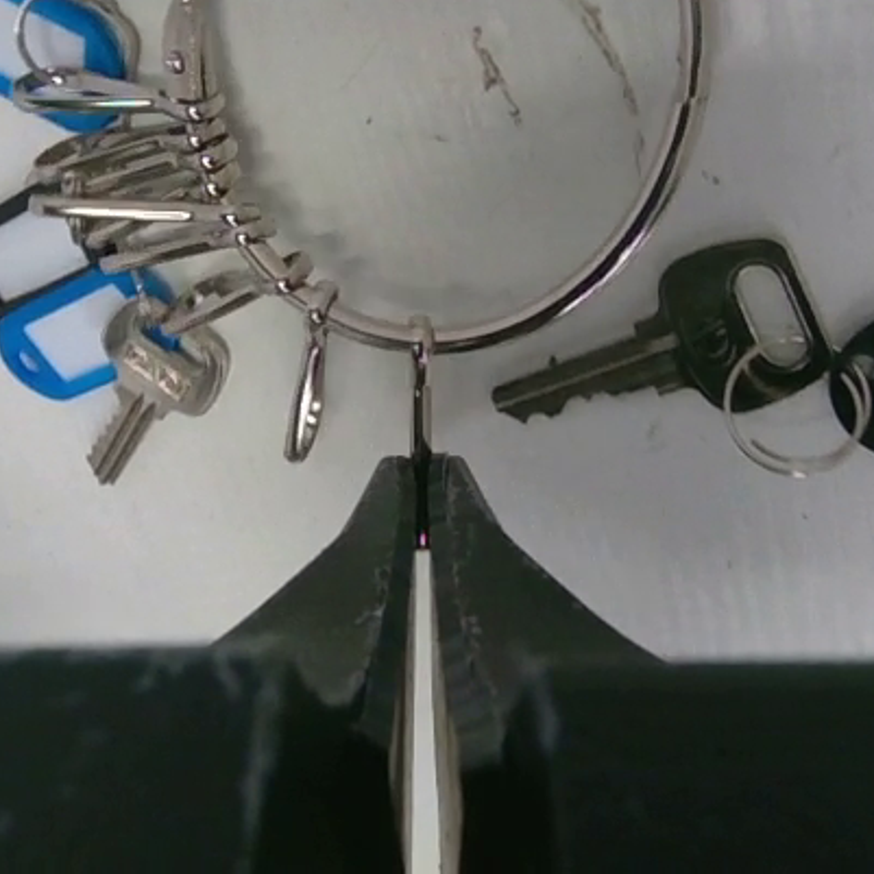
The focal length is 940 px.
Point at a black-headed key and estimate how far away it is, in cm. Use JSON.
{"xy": [718, 286], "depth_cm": 13.2}
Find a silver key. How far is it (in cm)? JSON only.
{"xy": [171, 382], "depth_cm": 18.3}
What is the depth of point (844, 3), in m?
0.114
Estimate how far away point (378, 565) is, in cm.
9.6
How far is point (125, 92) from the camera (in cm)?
15.8
